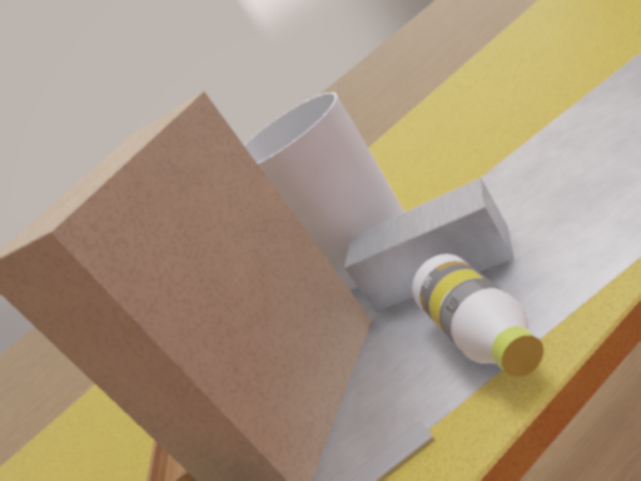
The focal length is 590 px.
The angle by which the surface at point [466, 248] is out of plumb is 0 degrees.
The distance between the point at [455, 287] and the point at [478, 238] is 85 millimeters.
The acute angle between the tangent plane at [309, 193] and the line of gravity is 2 degrees.
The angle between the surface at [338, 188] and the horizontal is 88 degrees.
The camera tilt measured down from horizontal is 23 degrees.
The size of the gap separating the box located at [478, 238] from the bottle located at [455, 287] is 22 millimeters.
